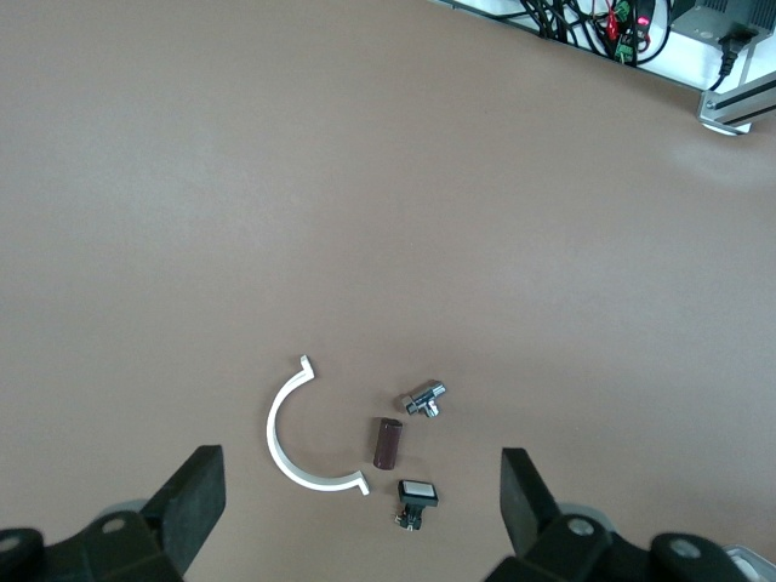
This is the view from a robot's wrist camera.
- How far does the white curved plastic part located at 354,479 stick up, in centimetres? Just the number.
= 2.2
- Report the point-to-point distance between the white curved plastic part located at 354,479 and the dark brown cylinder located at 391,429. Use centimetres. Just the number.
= 8.3
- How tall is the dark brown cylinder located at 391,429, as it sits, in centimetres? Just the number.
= 2.5
